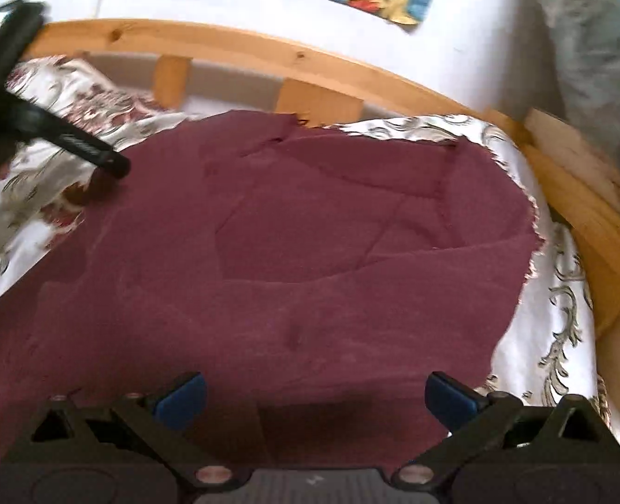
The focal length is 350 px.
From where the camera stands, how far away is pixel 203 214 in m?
0.281

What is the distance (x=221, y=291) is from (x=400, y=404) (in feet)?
0.478

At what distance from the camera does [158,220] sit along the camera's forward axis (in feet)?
0.886

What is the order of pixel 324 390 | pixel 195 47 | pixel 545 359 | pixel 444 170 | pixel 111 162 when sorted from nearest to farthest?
pixel 324 390, pixel 111 162, pixel 545 359, pixel 444 170, pixel 195 47

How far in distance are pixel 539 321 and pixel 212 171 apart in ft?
1.180

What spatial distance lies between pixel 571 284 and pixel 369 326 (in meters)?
0.247

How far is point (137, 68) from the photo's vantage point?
0.426m

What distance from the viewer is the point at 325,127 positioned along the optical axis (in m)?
0.440

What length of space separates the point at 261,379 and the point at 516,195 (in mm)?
308

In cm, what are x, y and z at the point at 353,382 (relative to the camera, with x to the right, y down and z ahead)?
(2.7, 8.2, 20.5)

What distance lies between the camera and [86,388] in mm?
166

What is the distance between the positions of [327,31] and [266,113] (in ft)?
0.588

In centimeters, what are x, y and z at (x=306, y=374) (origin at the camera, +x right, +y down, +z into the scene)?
(-0.3, 7.6, 20.5)

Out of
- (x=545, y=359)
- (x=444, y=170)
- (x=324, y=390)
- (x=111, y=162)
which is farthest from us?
(x=444, y=170)

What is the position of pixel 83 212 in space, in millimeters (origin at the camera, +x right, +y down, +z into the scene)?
(-210, -43, 272)

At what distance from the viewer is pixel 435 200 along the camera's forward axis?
322 mm

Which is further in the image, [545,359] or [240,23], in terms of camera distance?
[240,23]

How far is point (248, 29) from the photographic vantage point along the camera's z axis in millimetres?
451

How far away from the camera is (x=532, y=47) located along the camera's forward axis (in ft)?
1.450

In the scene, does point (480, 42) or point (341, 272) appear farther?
point (480, 42)

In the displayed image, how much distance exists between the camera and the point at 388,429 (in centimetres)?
18.1

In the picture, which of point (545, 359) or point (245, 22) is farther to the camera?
point (245, 22)

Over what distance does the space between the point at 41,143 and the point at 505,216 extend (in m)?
0.556
